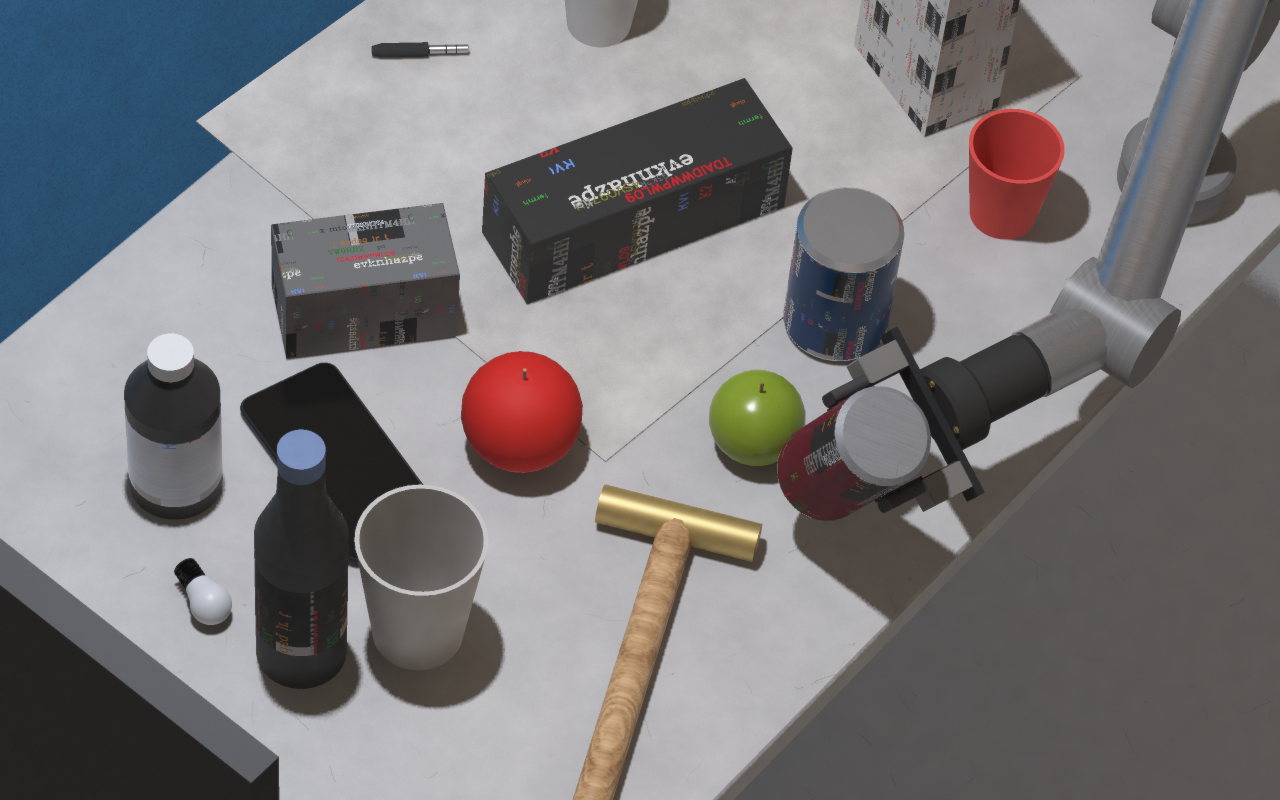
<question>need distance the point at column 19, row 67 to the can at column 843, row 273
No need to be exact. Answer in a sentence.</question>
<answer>In the real scene, the point at column 19, row 67 and the can at column 843, row 273 are separated by 0.8 meters, point to point.</answer>
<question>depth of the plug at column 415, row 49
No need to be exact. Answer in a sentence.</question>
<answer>The plug at column 415, row 49 appears at a camera distance of 3.1 meters.</answer>
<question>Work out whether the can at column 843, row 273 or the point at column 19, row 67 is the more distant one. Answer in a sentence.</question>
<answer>Between the point at column 19, row 67 and the can at column 843, row 273, the one that lies farther from the camera is the point at column 19, row 67.</answer>
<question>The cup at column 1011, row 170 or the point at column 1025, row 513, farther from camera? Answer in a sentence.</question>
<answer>Of the two, the cup at column 1011, row 170 and the point at column 1025, row 513, the farther is the point at column 1025, row 513.</answer>
